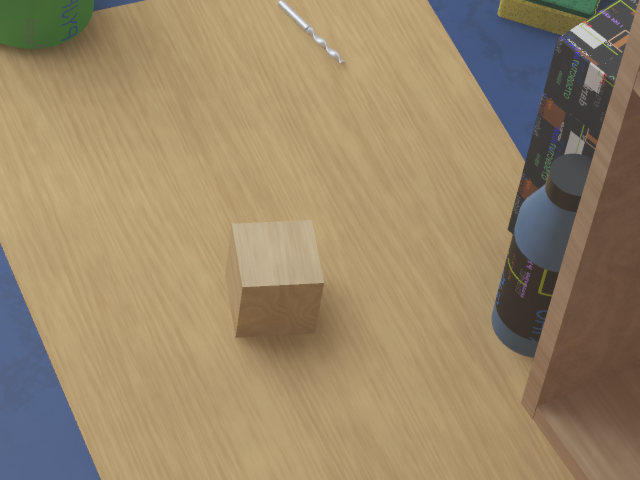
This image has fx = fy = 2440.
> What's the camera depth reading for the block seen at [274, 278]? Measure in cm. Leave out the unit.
133
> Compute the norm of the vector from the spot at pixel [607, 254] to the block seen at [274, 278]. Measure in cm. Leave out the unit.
19
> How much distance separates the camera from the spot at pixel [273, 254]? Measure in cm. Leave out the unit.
134
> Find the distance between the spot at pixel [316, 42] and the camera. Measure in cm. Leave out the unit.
151
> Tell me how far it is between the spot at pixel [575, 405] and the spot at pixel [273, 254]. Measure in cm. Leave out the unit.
19
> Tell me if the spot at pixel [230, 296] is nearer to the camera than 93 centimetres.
no
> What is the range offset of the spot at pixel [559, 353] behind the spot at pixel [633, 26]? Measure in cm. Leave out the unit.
18
